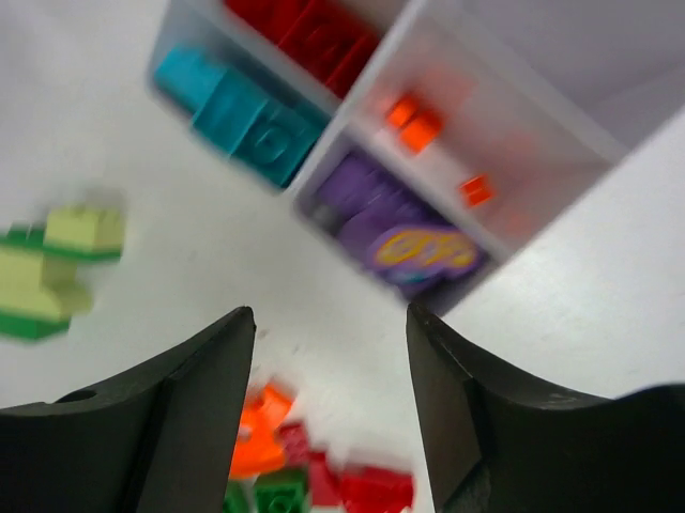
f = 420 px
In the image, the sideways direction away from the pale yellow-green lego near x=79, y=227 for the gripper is right.
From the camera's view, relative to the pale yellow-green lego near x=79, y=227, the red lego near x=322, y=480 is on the right.
